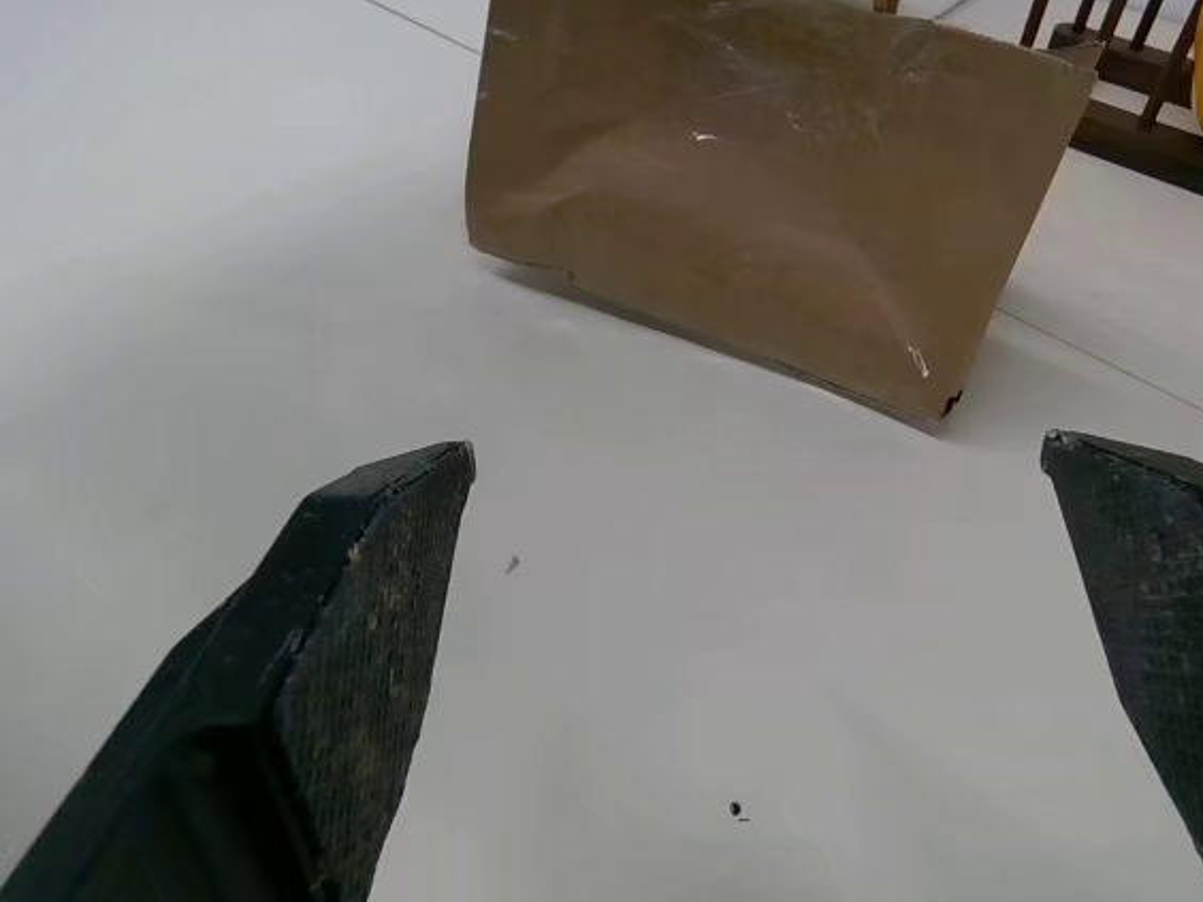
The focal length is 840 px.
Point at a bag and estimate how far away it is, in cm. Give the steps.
Position in the image: (766, 222)
Edges: (479, 85), (1019, 249)
Span in pixels = √((1019 - 479)² + (249 - 85)²) = 564 px
True span ≈ 19.1 cm
Depth = focal length · true span / span in pixels = 840 · 19.1 / 564 = 28.4 cm
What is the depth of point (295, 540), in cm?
7.1
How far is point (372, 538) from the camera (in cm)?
7.3
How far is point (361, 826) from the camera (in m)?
0.069
